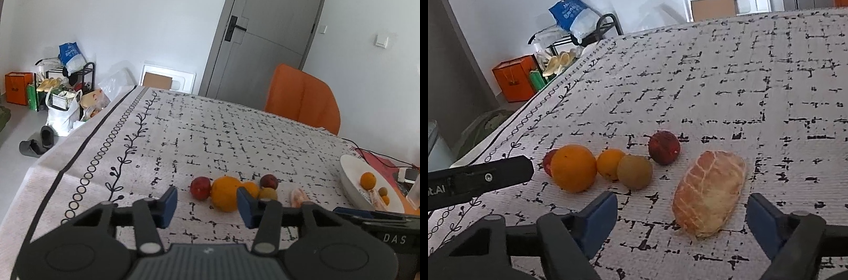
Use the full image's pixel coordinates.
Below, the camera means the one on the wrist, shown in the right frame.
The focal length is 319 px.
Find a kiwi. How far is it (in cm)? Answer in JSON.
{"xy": [633, 172], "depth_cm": 22.5}
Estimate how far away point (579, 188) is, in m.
0.24
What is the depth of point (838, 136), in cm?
21.7
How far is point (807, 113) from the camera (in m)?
0.25
